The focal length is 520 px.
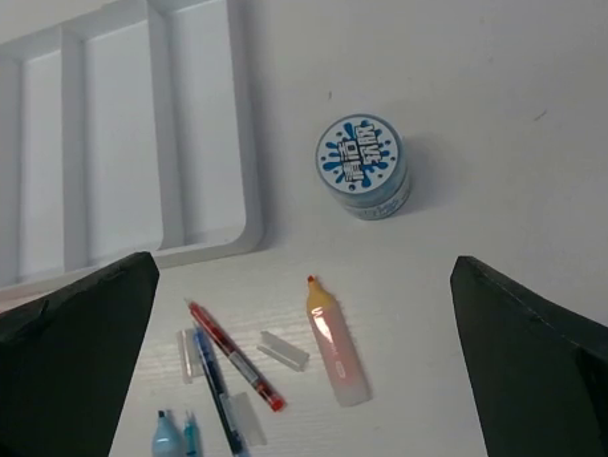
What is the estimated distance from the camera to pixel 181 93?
1.661 feet

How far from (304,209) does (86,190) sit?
0.222 metres

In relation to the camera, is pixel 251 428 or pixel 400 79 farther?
pixel 400 79

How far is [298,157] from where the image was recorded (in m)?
0.461

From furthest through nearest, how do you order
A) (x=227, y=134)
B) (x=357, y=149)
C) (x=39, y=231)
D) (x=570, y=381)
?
(x=39, y=231) > (x=227, y=134) > (x=357, y=149) > (x=570, y=381)

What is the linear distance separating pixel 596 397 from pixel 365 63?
427mm

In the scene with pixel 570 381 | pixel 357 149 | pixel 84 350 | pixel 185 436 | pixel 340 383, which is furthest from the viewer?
pixel 185 436

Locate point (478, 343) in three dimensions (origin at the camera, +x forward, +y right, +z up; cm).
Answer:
(12.5, 4.2, -2.8)

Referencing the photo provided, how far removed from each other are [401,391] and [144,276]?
0.297 meters

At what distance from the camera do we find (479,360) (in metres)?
0.124

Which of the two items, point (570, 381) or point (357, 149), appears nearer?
point (570, 381)

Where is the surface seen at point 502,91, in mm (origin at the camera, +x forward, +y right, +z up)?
(422, 165, 114)

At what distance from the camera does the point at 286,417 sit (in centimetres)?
41.6

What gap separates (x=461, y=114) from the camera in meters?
0.428

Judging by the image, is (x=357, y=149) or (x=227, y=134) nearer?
(x=357, y=149)

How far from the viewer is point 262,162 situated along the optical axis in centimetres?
46.9

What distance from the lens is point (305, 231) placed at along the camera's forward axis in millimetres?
444

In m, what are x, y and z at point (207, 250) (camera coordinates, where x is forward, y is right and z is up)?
(0.429, -0.078, -0.017)

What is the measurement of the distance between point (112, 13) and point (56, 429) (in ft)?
1.721

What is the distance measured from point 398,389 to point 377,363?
25 millimetres

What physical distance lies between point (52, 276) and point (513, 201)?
0.397 metres

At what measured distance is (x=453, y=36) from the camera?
44.4cm

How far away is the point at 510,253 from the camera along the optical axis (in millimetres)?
394
